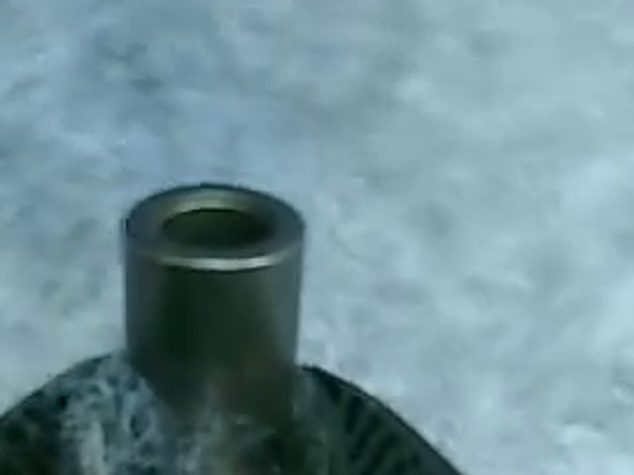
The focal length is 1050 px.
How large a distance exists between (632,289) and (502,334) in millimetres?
18

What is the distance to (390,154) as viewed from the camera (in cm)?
13.1

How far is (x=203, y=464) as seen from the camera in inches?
4.21

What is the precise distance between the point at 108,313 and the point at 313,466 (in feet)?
0.134

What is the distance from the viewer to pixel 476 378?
14.3 cm

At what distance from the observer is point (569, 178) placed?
0.437 ft

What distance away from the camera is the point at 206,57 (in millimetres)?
126

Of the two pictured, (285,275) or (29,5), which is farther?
(29,5)

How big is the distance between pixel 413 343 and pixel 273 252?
0.047m

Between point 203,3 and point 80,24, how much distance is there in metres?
0.015

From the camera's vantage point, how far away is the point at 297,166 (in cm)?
13.1

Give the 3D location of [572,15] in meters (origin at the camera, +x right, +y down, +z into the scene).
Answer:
(0.030, -0.027, 0.126)

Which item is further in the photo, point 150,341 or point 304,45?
point 304,45

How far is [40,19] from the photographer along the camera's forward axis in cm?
12.4

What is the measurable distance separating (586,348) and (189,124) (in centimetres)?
6.0

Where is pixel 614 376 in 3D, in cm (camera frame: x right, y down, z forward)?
(3.9, 1.8, 14.3)

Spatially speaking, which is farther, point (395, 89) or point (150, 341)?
point (395, 89)

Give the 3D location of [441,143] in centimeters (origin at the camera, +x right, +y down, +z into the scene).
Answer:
(1.5, -1.2, 13.1)

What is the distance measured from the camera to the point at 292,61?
127 mm

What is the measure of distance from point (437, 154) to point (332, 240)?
0.057 ft

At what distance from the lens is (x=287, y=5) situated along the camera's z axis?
0.124 m
